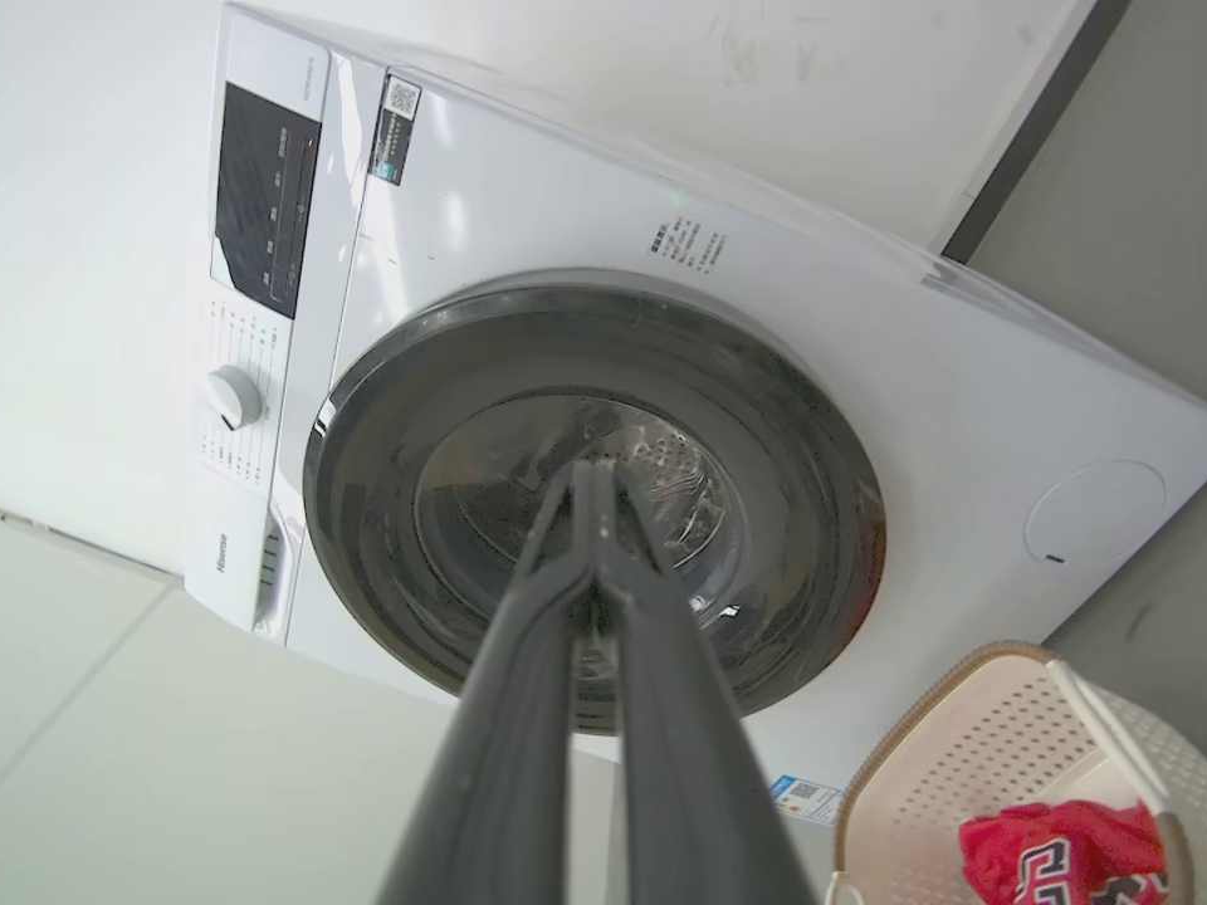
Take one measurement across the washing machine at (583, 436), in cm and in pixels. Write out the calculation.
Actual size ≈ 81.3 cm
Edge pixels: (197, 282), (1055, 626)
Size in pixels = sqrt((1055 - 197)^2 + (626 - 282)^2) = 924 px
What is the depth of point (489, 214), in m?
0.434
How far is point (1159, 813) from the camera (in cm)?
31.8
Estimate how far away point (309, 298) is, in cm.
48.4
